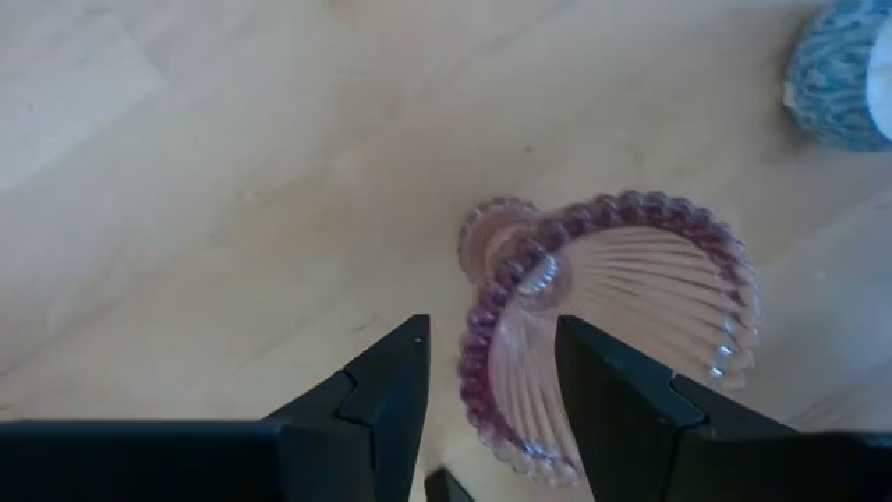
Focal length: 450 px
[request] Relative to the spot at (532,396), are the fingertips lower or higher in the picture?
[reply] Higher.
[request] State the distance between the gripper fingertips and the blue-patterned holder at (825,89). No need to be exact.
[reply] Roughly 16cm.
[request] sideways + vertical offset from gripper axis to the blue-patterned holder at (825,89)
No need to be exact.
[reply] Right by 12cm, up by 6cm.
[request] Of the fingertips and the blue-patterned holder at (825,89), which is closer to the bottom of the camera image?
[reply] The fingertips.
